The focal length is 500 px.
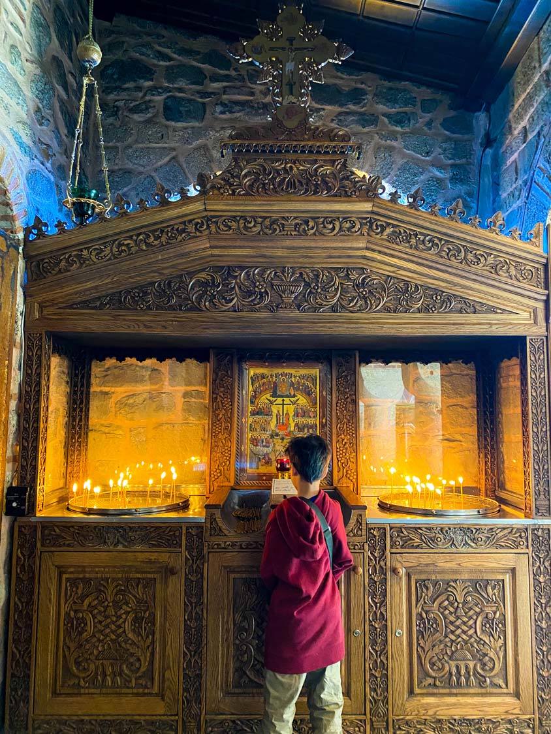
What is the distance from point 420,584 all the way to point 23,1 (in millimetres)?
3978

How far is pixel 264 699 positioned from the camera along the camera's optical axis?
234 cm

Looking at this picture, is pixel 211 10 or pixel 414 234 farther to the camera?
pixel 211 10

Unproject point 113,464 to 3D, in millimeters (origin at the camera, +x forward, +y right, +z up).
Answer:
(3375, -1093, -660)

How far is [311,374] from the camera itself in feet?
11.0

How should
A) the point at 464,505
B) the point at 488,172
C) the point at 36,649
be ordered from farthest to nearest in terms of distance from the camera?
the point at 488,172, the point at 464,505, the point at 36,649

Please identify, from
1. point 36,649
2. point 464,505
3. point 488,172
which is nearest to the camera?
point 36,649

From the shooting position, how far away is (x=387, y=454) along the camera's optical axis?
3.42 m

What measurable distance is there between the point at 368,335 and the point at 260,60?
64.0 inches

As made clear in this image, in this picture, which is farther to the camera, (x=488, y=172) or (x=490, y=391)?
(x=488, y=172)

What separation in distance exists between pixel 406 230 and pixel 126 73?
313 centimetres

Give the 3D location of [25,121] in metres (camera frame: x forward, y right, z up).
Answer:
(2.93, -1.46, 1.44)

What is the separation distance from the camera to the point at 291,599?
211 cm

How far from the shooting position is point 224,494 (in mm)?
2945

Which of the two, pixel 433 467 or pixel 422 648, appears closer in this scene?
pixel 422 648

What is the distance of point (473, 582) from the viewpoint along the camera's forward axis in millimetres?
2576

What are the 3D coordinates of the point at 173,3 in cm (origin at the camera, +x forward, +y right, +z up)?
(413, -84, 300)

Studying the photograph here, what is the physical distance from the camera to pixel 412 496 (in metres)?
3.15

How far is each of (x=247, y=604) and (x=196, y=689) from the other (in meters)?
0.47

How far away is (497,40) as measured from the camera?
3.44m

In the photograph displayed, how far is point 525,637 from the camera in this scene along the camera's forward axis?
254cm

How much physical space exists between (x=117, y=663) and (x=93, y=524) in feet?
2.28

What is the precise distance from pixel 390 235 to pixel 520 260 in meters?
0.71
